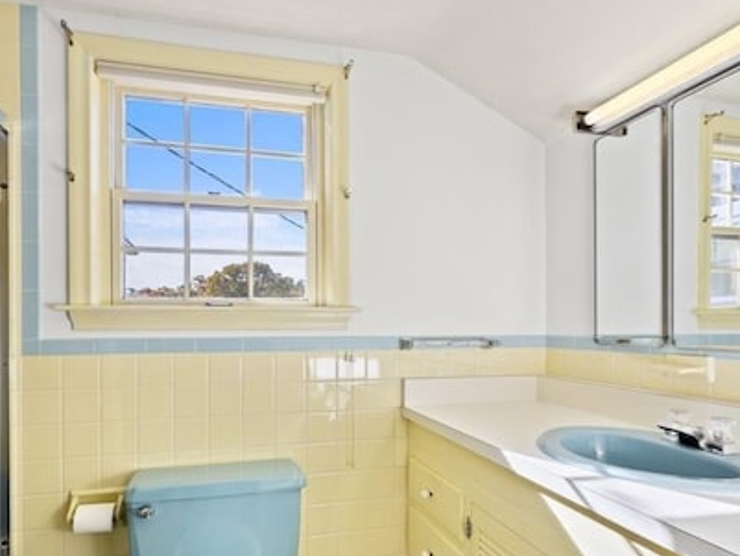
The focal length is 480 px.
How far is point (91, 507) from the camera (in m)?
1.588
